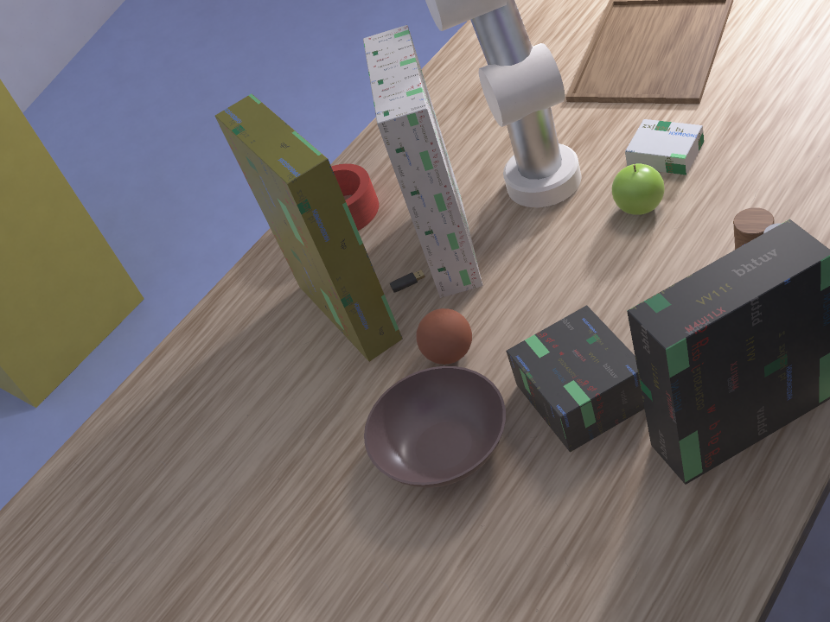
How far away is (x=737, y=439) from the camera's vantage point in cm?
104.9

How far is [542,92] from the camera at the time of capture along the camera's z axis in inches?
50.61

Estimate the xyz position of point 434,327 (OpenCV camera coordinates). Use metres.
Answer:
(0.023, 0.020, 1.212)

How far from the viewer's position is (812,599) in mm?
1676

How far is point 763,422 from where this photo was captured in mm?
1052

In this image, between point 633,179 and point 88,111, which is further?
point 88,111

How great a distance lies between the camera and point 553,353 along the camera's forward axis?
1138 millimetres

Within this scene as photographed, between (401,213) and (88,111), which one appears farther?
(88,111)

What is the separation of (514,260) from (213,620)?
0.576 metres

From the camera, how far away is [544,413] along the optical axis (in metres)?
1.142

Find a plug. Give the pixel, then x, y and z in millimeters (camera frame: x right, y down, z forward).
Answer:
(406, 281), at (-11, -39, 1360)

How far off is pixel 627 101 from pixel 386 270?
0.438 meters

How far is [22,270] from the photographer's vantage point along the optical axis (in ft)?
7.684

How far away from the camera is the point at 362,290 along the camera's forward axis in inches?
48.17

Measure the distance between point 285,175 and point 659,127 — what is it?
56.7cm

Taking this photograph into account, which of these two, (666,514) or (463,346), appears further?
(463,346)

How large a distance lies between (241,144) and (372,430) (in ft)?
1.164

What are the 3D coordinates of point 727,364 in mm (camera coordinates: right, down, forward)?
(289, 49, 962)
